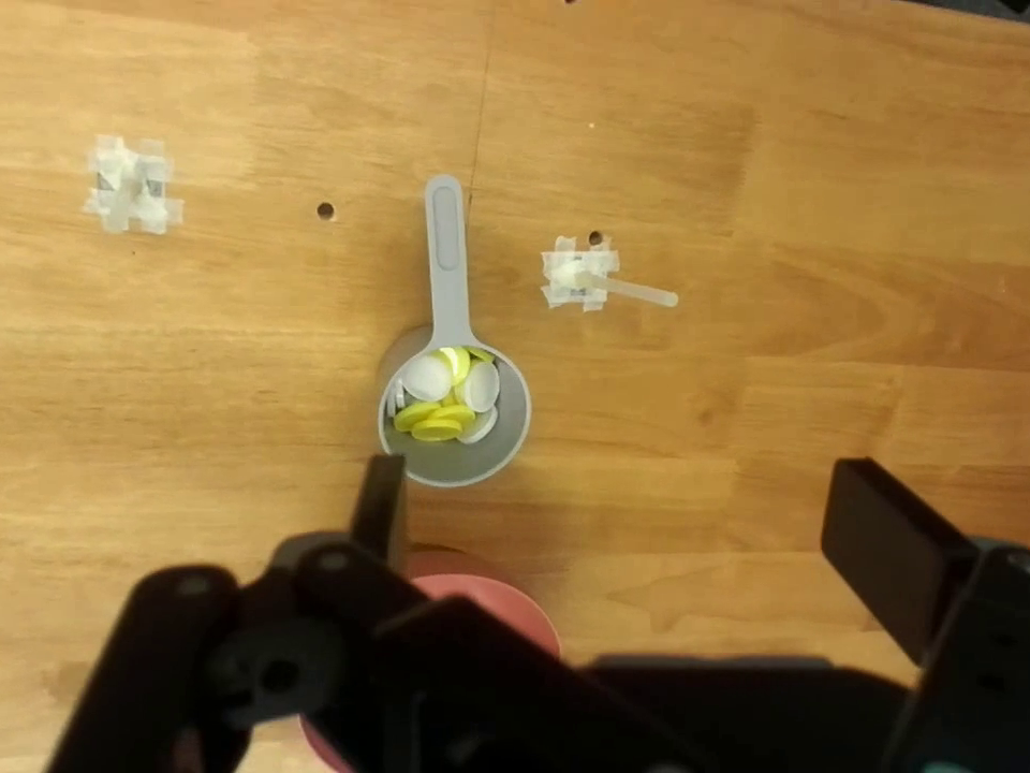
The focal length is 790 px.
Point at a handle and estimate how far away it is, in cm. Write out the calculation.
Location: (454, 334)
Edges: (444, 175), (453, 343)
Span in pixels = sqrt((453 - 444)**2 + (343 - 175)**2) = 168 px
Real span ~ 8.6 cm
Distance from the camera = focal length * real span / span in pixels = 790 * 8.6 / 168 = 40.4 cm
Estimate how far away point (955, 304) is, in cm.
54.5
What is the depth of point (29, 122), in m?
0.389
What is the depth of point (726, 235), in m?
0.490
